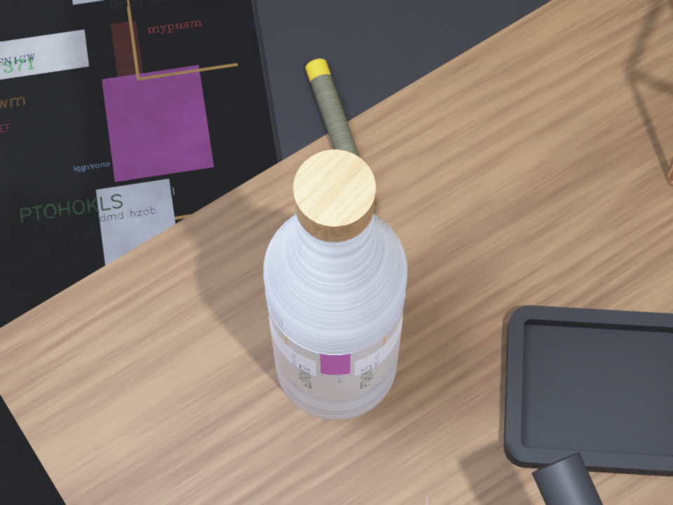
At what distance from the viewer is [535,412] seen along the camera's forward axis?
2.708 feet

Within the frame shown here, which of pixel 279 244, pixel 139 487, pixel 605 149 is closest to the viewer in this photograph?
pixel 279 244

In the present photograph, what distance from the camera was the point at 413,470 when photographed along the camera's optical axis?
819 millimetres

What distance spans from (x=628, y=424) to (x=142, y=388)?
0.24 m

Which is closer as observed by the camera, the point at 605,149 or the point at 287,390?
the point at 287,390

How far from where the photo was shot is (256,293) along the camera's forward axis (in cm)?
84.9

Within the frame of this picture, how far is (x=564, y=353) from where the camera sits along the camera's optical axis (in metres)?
0.83

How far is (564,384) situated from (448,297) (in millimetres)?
72

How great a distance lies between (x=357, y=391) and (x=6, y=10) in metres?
1.28

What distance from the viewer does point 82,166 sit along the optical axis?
1.89m

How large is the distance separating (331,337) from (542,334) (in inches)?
6.91

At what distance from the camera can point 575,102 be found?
0.88m

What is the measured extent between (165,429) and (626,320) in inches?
9.09

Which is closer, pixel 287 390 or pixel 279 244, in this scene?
pixel 279 244

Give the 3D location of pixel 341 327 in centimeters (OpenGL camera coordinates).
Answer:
(0.2, -3.1, -69.1)

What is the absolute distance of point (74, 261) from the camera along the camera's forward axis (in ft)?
6.08

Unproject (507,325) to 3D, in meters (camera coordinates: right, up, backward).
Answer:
(0.085, -0.036, -0.843)

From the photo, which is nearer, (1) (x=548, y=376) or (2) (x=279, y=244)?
(2) (x=279, y=244)

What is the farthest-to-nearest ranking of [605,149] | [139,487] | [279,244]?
[605,149]
[139,487]
[279,244]

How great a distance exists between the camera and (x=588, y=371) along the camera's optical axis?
0.83 m

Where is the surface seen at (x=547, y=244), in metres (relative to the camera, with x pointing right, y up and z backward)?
(0.107, 0.004, -0.857)

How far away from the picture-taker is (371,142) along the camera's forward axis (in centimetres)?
87.6

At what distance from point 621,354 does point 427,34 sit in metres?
0.20
